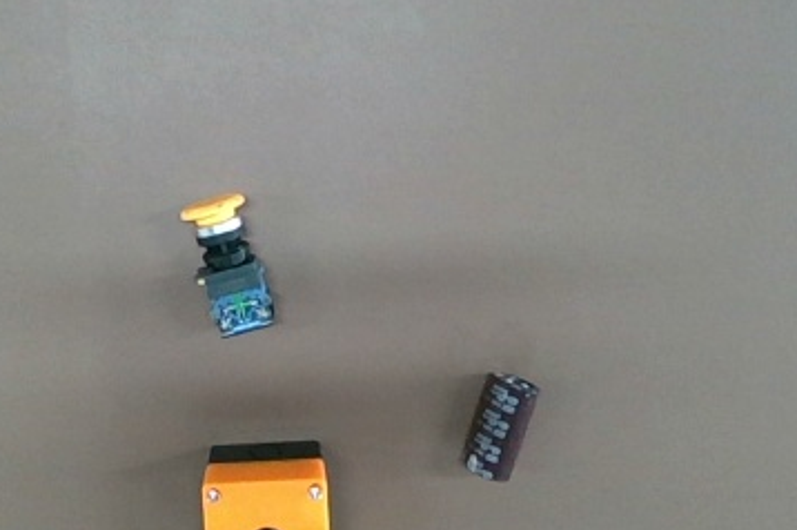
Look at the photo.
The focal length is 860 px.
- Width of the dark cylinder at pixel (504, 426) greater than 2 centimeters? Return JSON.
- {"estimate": true}
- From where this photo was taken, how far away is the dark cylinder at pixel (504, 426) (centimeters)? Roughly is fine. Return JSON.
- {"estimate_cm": 52}
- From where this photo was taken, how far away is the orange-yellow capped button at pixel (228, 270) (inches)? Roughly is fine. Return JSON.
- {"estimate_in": 20}
